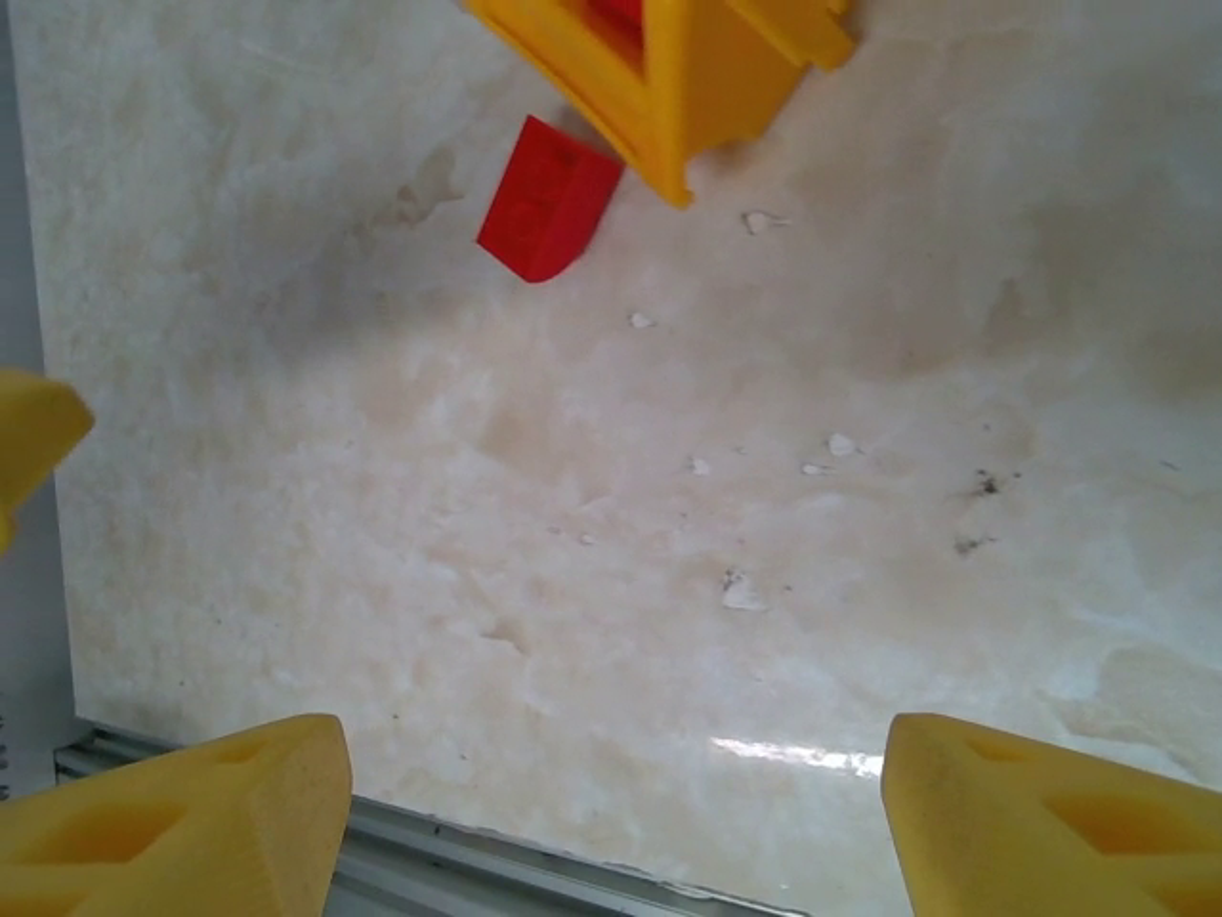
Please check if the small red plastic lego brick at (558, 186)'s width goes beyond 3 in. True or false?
False
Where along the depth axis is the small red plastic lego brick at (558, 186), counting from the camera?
0.252 m
